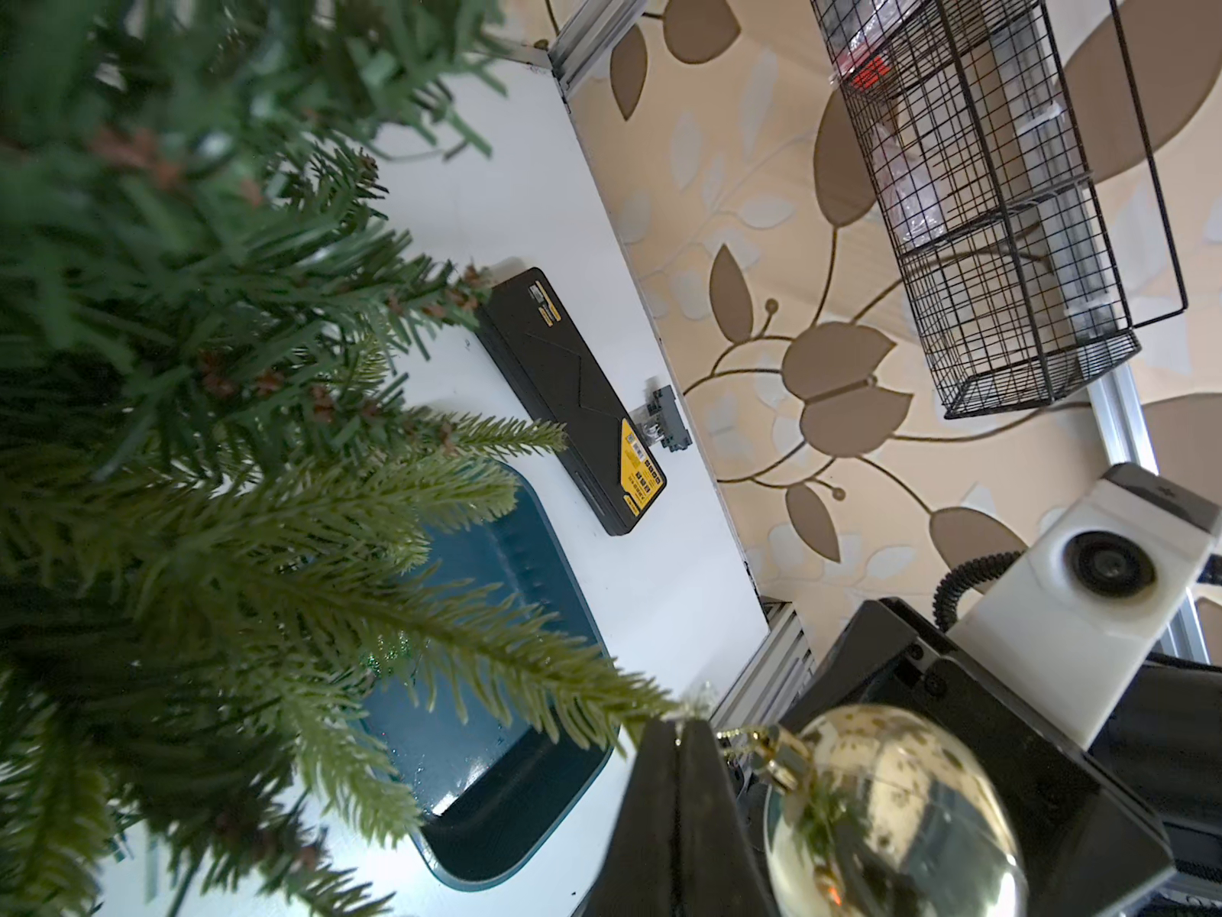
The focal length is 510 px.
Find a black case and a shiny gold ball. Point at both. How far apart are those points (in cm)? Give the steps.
Black case: pixel (531, 338), depth ≈ 46.9 cm
Shiny gold ball: pixel (892, 838), depth ≈ 11.1 cm
Difference across the image ≈ 25.6 cm
Depth difference = 46.9 - 11.1 = 35.8 cm
Straight-line distance = sqrt(difference across the image^2 + depth difference^2) = sqrt(25.6^2 + 35.8^2) = 44.0 cm
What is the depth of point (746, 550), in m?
0.761
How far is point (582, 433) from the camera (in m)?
0.492
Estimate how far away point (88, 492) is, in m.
0.089
